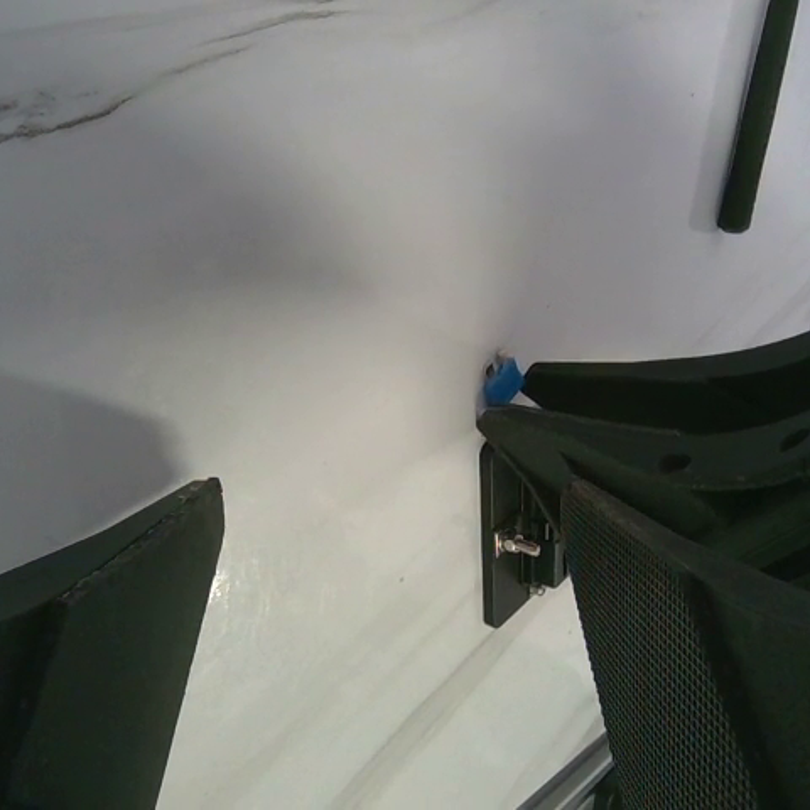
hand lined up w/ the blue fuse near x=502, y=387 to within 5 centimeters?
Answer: nope
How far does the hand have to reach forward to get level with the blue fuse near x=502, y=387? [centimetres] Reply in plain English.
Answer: The blue fuse near x=502, y=387: 8.2 centimeters.
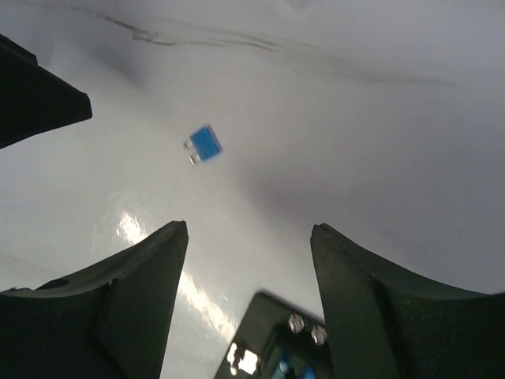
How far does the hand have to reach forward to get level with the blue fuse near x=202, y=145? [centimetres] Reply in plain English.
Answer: The blue fuse near x=202, y=145: 6.9 centimeters.
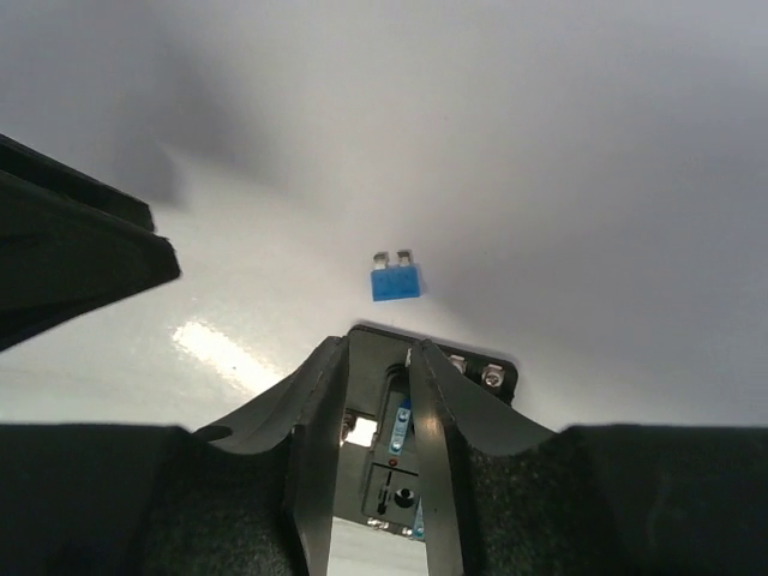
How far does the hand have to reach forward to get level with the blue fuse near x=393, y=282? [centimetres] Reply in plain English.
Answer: The blue fuse near x=393, y=282: 4.4 centimeters.
